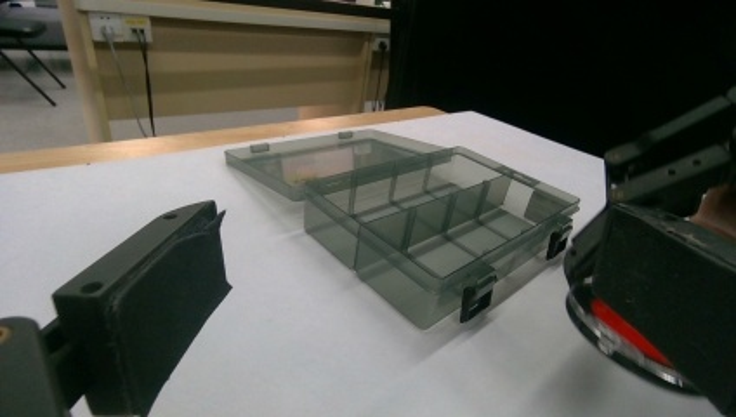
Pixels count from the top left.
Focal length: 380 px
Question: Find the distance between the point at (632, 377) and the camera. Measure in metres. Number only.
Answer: 0.211

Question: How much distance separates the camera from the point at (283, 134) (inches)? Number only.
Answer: 19.7

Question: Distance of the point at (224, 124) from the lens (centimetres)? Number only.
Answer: 163.6

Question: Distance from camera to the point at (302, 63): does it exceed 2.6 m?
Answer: no

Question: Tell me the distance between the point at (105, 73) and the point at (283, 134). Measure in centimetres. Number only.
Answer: 113.8

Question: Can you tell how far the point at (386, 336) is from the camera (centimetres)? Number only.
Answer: 21.6

